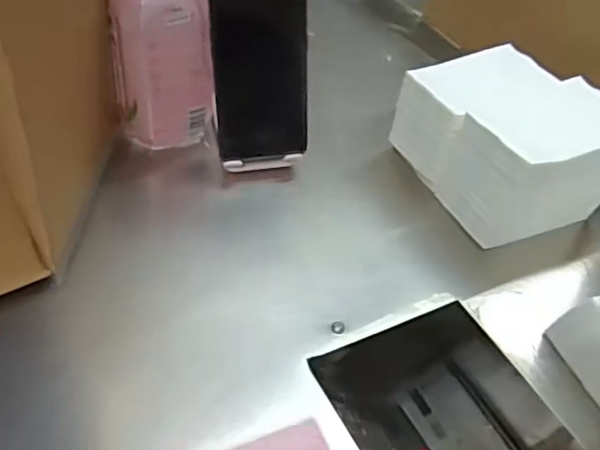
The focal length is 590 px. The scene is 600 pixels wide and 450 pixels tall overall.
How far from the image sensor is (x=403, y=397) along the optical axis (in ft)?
1.87

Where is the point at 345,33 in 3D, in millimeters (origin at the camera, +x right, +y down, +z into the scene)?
(50, -220, 688)

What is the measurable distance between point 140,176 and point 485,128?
28.4 centimetres

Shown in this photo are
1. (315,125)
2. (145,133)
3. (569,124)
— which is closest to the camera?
(569,124)

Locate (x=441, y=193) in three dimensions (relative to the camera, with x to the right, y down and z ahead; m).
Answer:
(0.114, -0.027, 0.510)

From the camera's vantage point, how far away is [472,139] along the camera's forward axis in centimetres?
45.6

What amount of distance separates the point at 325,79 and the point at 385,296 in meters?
0.26

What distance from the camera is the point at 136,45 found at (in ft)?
1.48

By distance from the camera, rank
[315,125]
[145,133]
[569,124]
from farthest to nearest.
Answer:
[315,125] > [145,133] > [569,124]

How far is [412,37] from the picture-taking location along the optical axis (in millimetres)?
677

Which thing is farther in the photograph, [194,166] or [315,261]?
[194,166]

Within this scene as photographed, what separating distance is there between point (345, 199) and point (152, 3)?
0.733ft

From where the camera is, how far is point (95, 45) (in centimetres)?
45.0

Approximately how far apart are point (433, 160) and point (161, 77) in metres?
0.23

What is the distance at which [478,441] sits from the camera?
53.9cm

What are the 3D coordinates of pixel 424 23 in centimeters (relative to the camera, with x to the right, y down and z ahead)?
(13.2, -21.8, 66.1)

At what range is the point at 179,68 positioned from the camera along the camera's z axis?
18.81 inches

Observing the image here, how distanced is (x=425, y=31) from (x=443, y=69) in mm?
196

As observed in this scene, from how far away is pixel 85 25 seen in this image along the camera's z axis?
43.9 cm

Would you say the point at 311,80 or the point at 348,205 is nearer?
the point at 348,205

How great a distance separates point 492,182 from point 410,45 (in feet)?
0.93

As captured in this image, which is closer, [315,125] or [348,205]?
[348,205]

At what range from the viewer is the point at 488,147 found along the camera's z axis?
1.454 feet
